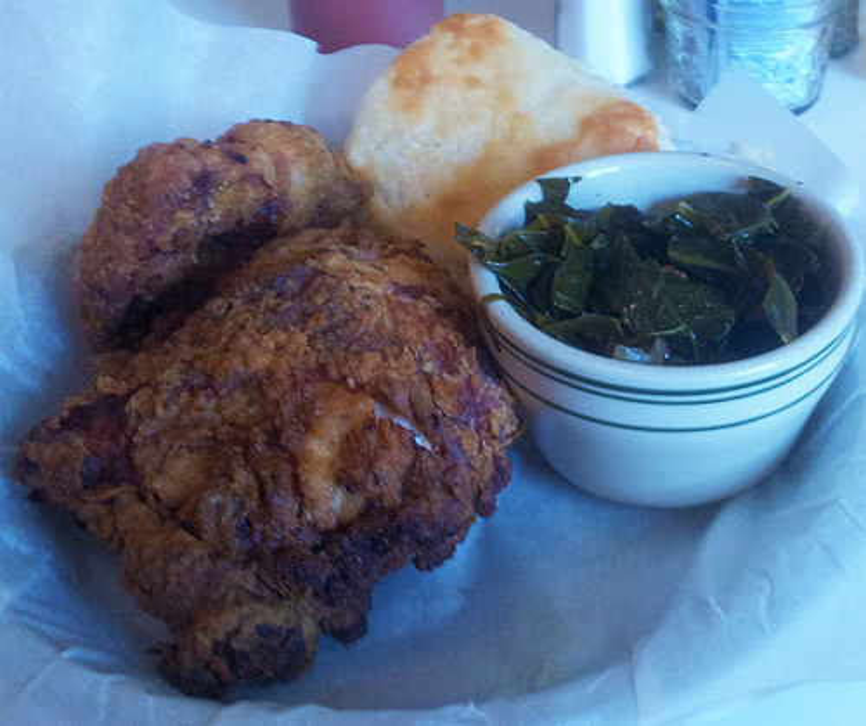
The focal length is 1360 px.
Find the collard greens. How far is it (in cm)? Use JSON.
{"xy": [662, 272], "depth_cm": 35.2}
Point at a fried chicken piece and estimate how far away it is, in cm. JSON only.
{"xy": [283, 451], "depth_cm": 32.2}
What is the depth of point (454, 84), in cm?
41.3
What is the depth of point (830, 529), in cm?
32.5
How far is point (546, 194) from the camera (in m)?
0.377
